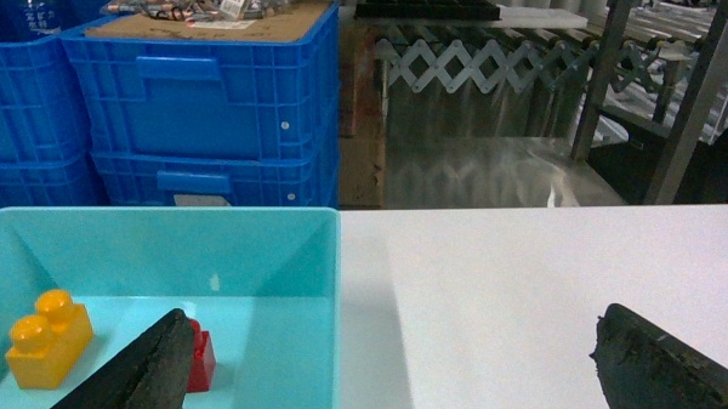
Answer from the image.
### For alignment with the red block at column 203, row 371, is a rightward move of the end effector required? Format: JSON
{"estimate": false}

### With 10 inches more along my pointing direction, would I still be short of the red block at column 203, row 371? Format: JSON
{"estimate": false}

